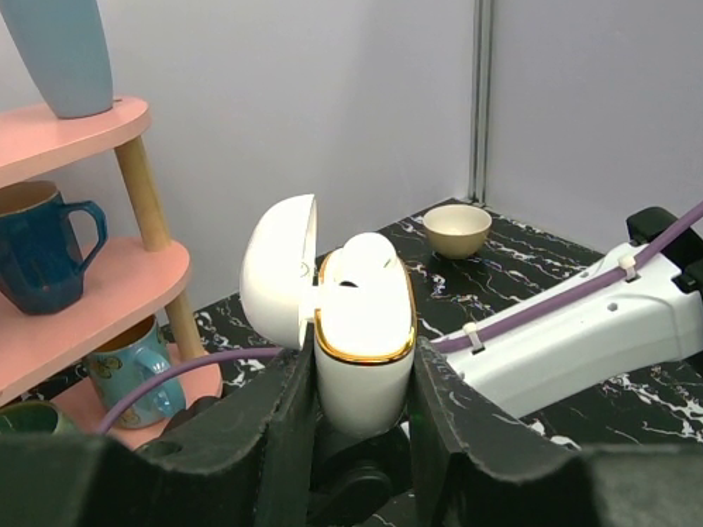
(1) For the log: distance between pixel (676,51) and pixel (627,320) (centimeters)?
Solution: 66.7 centimeters.
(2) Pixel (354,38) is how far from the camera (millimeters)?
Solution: 867 millimeters.
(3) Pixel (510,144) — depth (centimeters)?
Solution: 107.1 centimeters.
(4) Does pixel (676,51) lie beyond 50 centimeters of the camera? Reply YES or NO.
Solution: YES.
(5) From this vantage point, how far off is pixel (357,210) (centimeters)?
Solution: 101.1 centimeters.
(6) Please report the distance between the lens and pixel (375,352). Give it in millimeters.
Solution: 113 millimeters.
